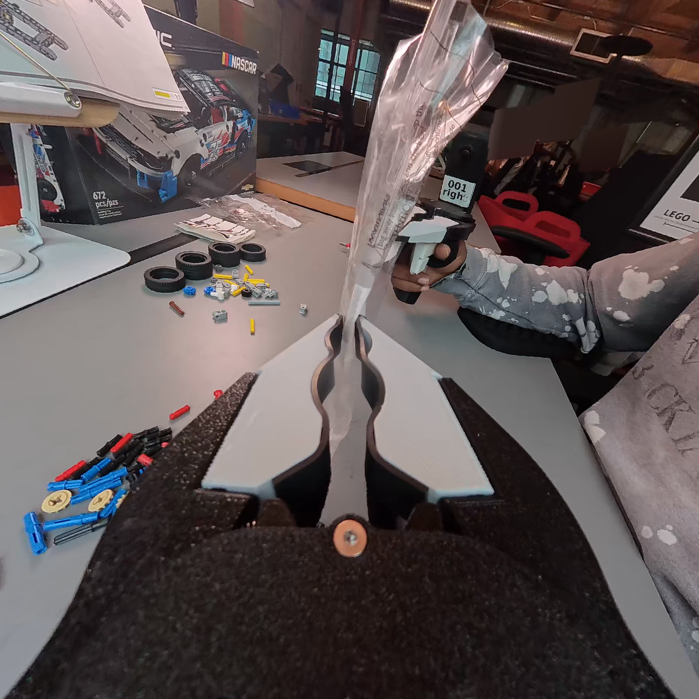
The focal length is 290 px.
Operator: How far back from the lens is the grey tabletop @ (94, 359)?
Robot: Around 256 millimeters
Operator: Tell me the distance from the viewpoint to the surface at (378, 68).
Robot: Around 4771 millimeters
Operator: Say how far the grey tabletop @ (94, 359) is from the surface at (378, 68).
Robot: Around 6462 millimeters
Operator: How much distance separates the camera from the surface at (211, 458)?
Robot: Around 69 millimeters
